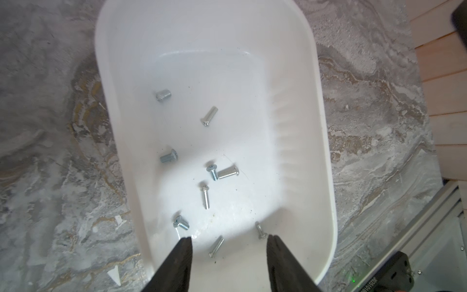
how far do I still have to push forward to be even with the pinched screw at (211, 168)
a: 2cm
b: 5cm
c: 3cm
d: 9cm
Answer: d: 9cm
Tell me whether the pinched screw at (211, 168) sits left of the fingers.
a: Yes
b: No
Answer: a: Yes
